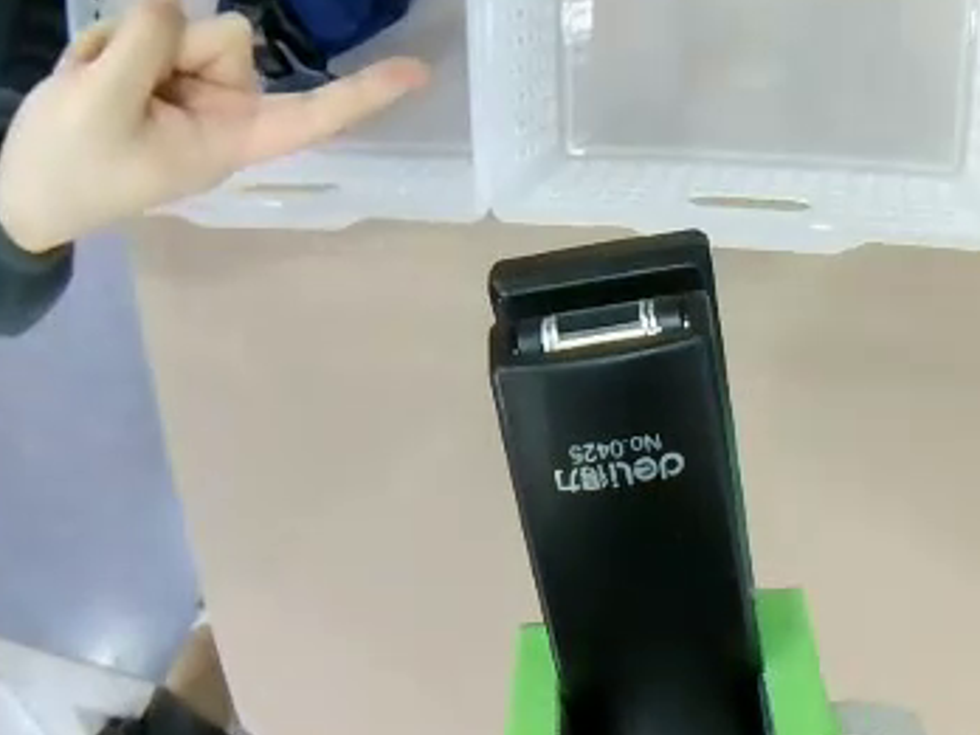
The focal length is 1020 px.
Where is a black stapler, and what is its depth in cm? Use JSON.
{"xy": [632, 564], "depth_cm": 13.1}
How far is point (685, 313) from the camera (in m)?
0.127
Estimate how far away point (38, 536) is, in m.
1.675
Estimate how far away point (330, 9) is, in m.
0.413
